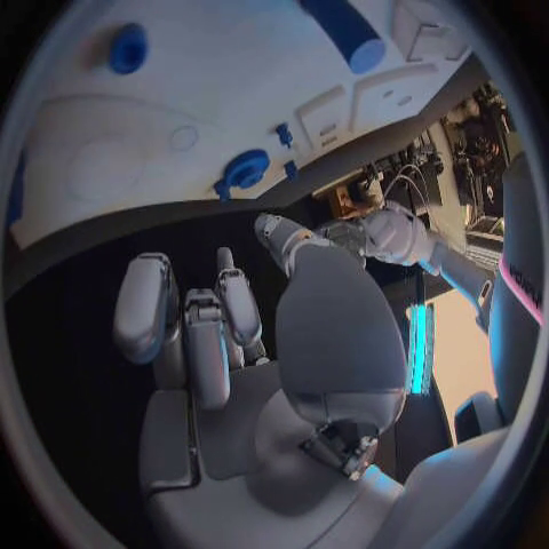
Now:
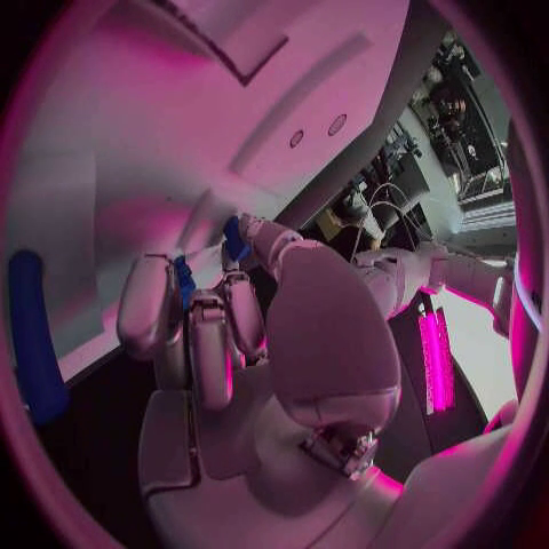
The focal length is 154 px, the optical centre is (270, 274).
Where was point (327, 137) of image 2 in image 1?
[394, 105]
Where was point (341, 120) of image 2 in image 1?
[406, 99]
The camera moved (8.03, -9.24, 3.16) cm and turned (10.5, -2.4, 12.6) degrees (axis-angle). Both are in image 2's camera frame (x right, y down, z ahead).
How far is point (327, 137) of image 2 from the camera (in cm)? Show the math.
Match in image 1: (394, 105)
Lens distortion: too large to triangulate
Depth by eye ≈ 11.6 cm
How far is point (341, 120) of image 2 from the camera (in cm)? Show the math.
Match in image 1: (406, 99)
Lens distortion: too large to triangulate
Depth by eye ≈ 10.1 cm
